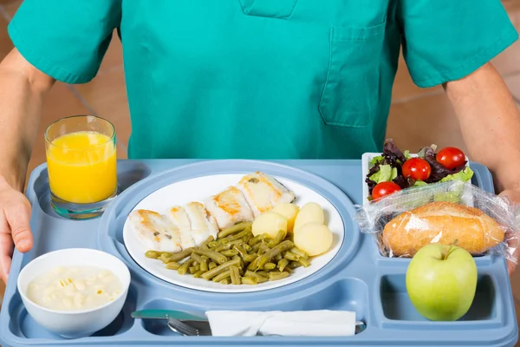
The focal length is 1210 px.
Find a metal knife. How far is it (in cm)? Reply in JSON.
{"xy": [198, 318], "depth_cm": 119.2}
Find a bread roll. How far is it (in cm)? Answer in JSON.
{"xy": [441, 229], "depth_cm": 126.1}
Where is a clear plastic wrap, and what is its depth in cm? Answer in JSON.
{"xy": [443, 220], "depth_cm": 126.6}
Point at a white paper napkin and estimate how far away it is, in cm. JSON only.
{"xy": [282, 324], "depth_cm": 118.1}
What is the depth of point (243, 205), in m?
1.35
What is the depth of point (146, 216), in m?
1.32
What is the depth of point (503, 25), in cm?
151.2
